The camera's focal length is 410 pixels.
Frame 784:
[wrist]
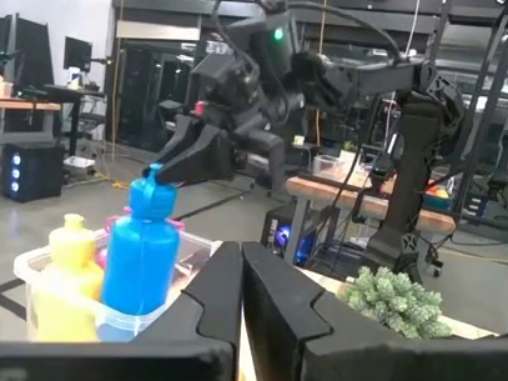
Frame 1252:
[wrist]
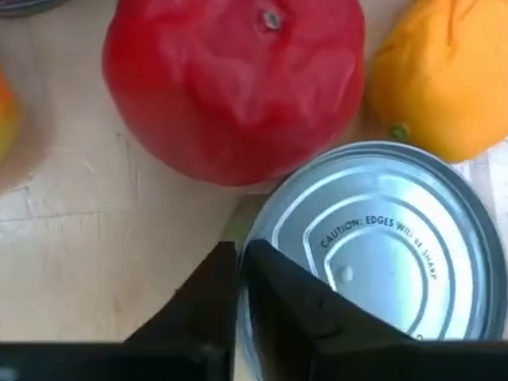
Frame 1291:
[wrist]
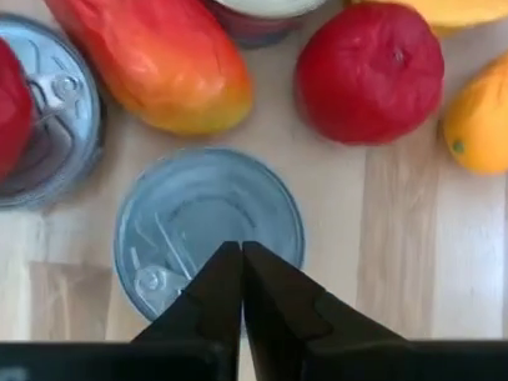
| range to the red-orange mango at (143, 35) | 156 millimetres. |
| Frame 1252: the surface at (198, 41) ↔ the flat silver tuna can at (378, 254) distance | 82 millimetres. |
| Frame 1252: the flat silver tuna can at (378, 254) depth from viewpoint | 126 millimetres. |
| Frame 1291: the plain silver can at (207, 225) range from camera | 172 millimetres. |
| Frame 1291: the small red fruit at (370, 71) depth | 178 millimetres. |
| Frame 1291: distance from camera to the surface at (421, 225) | 242 millimetres. |
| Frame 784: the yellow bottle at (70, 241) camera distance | 411 millimetres. |
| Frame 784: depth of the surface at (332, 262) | 2692 millimetres. |
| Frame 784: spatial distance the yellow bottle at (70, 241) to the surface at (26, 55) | 3738 millimetres. |
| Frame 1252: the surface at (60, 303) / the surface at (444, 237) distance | 120 millimetres. |
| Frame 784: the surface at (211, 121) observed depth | 417 millimetres. |
